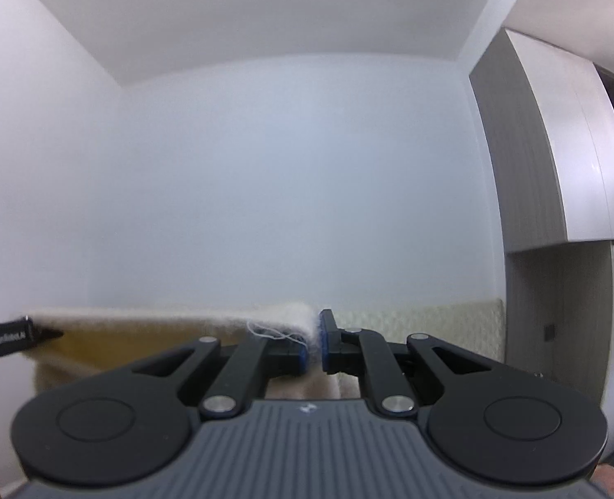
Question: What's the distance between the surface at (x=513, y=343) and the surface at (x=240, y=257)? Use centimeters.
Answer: ~144.0 centimeters

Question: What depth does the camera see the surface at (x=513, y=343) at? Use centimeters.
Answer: Roughly 121.1 centimeters from the viewpoint.

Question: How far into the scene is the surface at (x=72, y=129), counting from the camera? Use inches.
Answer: That's 47.8 inches.

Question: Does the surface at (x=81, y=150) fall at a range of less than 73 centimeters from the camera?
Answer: no

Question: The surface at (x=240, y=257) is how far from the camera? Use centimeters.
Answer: Looks like 144.3 centimeters.

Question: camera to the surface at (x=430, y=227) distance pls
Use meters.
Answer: 1.395 meters or so.

